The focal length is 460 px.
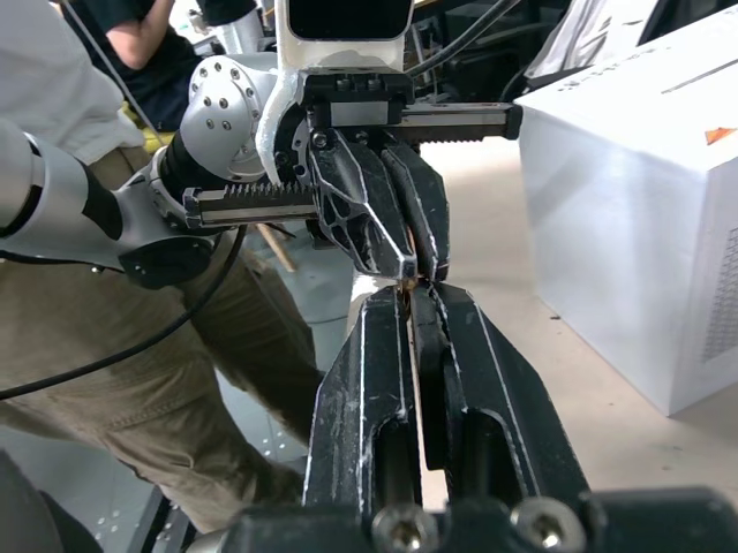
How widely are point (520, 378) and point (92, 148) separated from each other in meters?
0.58

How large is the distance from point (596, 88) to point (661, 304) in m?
0.13

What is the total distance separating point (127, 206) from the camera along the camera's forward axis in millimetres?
311

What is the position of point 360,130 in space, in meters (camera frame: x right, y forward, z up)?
(-0.001, 0.160, 0.051)

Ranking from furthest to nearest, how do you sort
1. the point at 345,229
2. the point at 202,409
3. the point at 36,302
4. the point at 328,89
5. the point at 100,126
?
the point at 202,409, the point at 100,126, the point at 36,302, the point at 328,89, the point at 345,229

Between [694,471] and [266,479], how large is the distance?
2.343 ft

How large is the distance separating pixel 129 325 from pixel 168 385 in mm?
108

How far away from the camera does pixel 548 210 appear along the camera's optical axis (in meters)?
0.29

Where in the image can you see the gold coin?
(408, 283)

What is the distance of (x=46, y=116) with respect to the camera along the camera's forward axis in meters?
0.46

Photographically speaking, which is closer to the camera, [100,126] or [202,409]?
[100,126]

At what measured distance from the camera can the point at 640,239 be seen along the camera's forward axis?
214mm

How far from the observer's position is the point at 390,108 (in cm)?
16.0

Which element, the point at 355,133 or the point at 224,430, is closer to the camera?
the point at 355,133

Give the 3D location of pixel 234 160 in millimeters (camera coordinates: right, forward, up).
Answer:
(-80, 282, 71)

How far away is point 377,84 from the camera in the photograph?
15.8cm

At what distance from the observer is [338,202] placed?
13.4 cm

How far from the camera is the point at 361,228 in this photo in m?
0.12
